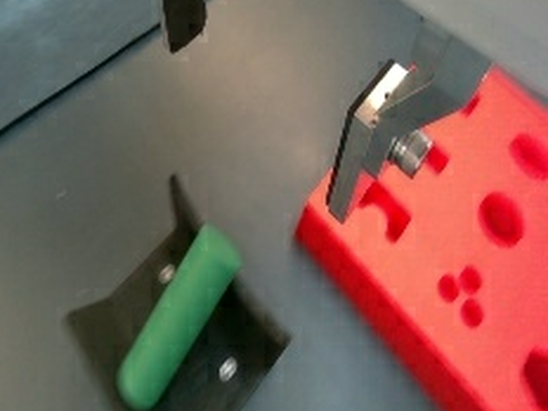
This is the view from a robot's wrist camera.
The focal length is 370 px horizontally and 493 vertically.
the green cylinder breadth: 0.030 metres.
